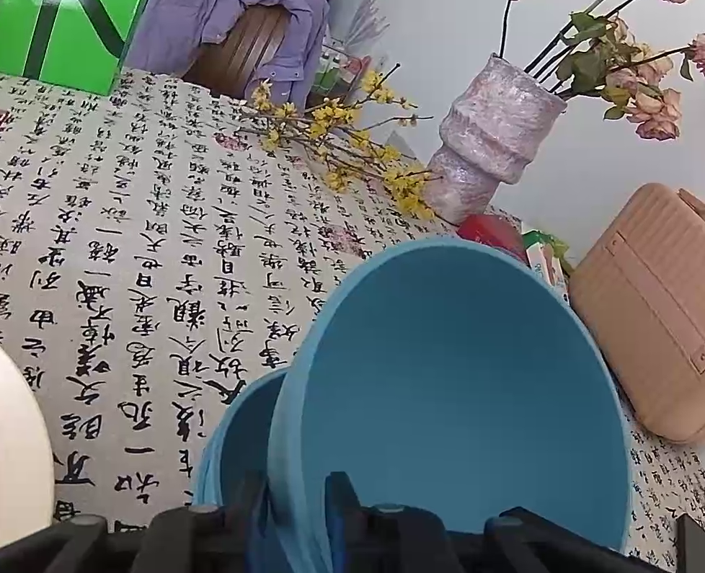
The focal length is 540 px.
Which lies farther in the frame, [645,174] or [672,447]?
[645,174]

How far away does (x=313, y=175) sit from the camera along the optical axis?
63.9cm

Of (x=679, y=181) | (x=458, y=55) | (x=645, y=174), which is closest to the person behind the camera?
(x=679, y=181)

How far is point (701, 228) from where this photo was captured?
56.9 centimetres

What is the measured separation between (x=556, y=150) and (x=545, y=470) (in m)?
1.04

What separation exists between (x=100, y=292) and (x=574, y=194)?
3.130 ft

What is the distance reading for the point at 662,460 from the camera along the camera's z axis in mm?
561

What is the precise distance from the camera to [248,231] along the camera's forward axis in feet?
1.55

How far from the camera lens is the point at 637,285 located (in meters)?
0.64

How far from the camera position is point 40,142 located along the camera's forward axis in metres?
0.43

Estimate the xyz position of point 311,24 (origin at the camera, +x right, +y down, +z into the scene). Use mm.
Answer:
(-82, -610, 1141)

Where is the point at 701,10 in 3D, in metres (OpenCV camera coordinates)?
(0.681, -0.552, 0.777)

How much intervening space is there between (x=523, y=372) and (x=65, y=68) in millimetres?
589

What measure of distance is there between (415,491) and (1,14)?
63.5 cm

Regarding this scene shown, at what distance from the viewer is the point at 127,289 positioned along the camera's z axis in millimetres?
340

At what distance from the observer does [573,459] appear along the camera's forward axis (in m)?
0.19

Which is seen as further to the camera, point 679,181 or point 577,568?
point 679,181

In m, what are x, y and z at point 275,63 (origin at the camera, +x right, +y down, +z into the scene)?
(-0.167, -0.520, 1.163)

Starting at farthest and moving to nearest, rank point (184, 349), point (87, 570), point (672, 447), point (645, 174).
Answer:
1. point (645, 174)
2. point (672, 447)
3. point (184, 349)
4. point (87, 570)

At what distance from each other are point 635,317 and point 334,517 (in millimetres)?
644

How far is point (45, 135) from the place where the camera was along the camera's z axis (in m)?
0.44

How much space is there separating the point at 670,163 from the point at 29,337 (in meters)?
0.96

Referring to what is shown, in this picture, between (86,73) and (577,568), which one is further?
(86,73)
